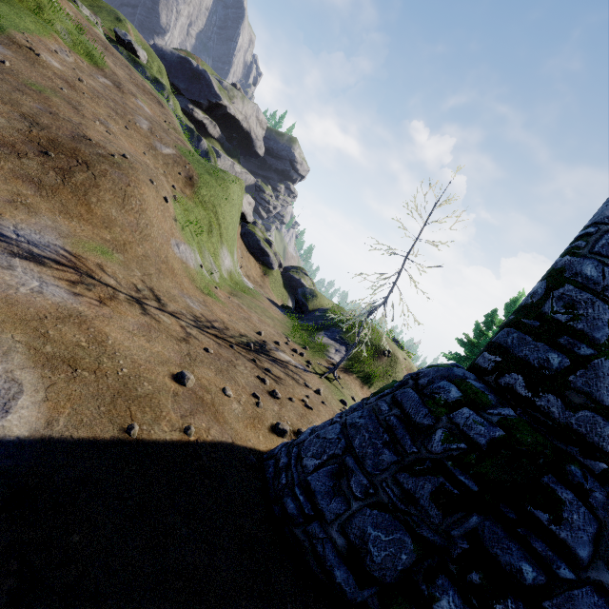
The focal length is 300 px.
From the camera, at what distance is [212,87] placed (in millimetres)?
56938

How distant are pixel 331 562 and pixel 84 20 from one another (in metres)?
45.9

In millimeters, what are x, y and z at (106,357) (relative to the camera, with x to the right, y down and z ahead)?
(-2889, 769, 4434)

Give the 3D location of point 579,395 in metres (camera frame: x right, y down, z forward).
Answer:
(3.31, 1.10, 3.67)

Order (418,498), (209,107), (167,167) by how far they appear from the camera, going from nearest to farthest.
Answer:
(418,498) < (167,167) < (209,107)

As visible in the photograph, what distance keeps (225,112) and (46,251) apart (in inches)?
2635

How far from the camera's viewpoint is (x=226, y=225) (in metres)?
21.8

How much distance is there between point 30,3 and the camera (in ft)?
63.7

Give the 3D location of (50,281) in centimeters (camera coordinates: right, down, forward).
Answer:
(-452, -42, 543)

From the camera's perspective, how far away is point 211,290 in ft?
44.7

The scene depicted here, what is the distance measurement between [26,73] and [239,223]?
64.9 ft

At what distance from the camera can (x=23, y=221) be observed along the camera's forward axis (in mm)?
6742

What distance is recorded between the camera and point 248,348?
9.49 metres

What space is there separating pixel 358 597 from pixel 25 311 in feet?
18.2

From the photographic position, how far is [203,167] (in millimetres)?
21500

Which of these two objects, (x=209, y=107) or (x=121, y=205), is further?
(x=209, y=107)

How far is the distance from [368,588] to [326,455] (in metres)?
1.41

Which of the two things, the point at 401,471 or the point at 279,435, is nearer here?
the point at 401,471

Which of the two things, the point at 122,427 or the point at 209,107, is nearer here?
the point at 122,427

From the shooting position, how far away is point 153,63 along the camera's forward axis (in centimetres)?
4894

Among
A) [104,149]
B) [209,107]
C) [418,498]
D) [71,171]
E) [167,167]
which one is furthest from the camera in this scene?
[209,107]

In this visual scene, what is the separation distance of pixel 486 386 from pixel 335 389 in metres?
7.81

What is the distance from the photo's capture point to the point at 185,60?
56.1 meters
